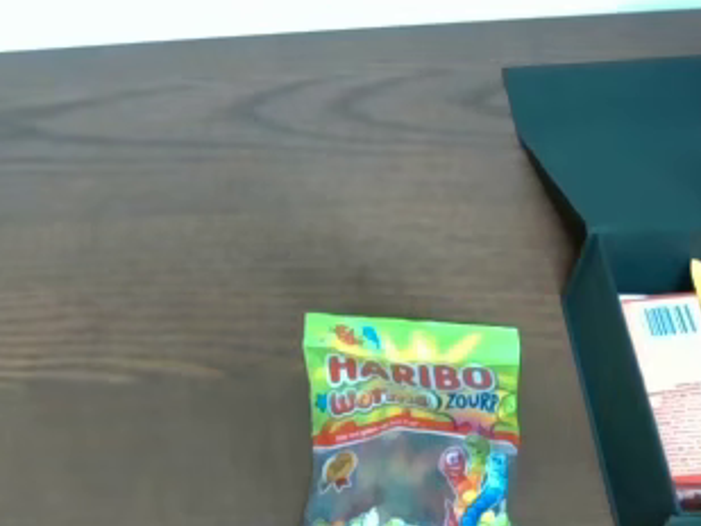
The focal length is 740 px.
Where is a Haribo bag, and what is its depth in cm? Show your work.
Location: (420, 484)
Endpoints: (314, 455), (516, 463)
Span in the image = √((516 − 314)² + (463 − 455)²) = 202 px
Real span ≈ 12.2 cm
Distance from the camera = focal length × real span ÷ span in the image = 740 × 12.2 ÷ 202 = 44.7 cm
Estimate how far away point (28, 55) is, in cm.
66.7
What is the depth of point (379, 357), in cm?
47.0
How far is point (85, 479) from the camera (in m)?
0.47
